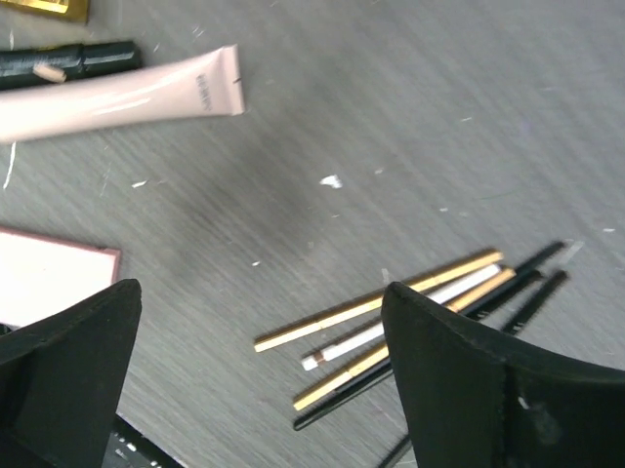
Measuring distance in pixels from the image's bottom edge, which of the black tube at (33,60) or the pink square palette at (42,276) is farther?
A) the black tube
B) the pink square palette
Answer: A) the black tube
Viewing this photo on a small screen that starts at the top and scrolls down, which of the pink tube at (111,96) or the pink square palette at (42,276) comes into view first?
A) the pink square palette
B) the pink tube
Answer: B) the pink tube
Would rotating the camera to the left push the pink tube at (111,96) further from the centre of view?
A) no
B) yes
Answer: A) no
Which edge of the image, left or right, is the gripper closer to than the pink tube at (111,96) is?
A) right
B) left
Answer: A) right
